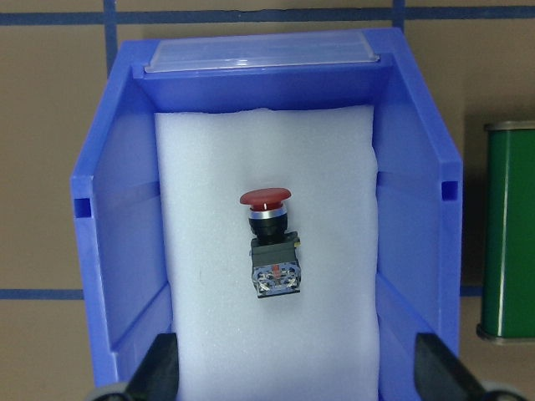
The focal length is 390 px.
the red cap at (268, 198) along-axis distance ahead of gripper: 119 millimetres.
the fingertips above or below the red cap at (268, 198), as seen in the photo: Below.
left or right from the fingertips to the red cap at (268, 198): Left.
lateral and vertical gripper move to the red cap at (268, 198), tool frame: 14 millimetres to the left, 47 millimetres up.
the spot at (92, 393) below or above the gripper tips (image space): Below.
